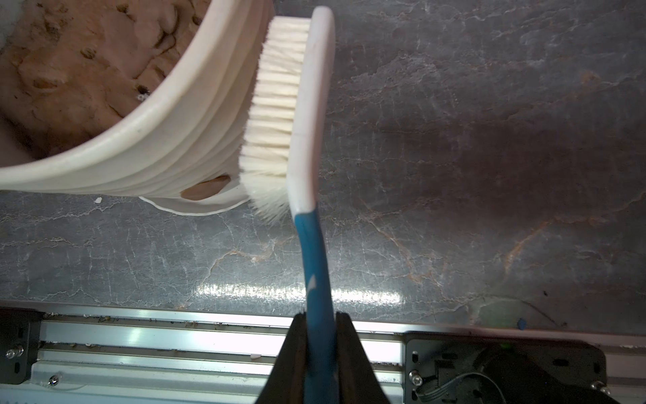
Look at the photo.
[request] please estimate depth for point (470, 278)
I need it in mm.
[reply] The camera is 243 mm from point (470, 278).
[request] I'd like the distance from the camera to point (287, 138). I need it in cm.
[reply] 8.9 cm from the camera.
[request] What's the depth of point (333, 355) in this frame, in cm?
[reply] Roughly 7.2 cm.
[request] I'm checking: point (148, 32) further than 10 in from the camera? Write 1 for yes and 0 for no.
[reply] 0
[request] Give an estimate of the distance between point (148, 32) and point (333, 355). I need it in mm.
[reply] About 204 mm apart.
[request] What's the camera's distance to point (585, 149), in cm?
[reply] Roughly 24.6 cm from the viewpoint.
